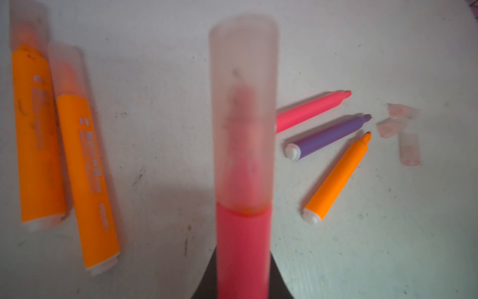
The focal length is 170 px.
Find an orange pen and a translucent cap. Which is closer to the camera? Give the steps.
Orange pen: pixel (100, 246), depth ≈ 9.0 cm
Translucent cap: pixel (63, 54), depth ≈ 11.3 cm
Depths: 9.0 < 11.3
Closer: orange pen
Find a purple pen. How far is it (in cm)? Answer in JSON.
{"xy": [304, 146], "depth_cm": 14.5}
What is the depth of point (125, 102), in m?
0.122
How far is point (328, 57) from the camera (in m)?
0.205
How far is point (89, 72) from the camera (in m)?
0.120
